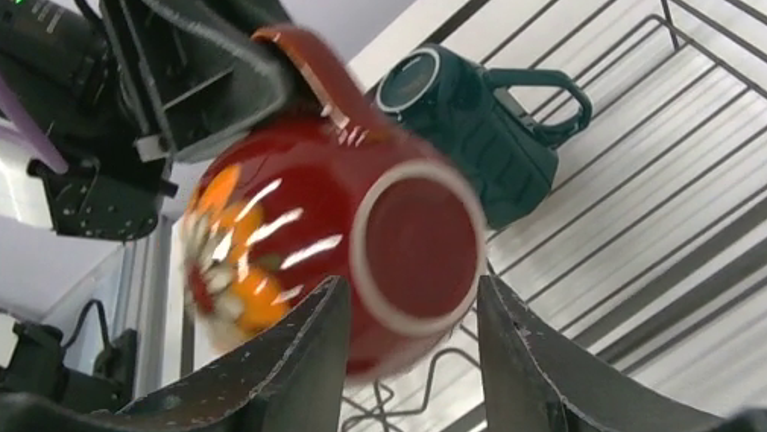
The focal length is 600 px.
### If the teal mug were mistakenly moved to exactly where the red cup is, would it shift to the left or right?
left

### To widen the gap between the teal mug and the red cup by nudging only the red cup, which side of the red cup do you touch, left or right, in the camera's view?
right

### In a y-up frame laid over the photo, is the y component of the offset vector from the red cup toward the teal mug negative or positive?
positive

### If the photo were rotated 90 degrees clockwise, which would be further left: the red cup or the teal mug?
the red cup

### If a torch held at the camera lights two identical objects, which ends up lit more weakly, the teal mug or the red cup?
the teal mug

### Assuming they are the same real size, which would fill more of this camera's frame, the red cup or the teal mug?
the red cup

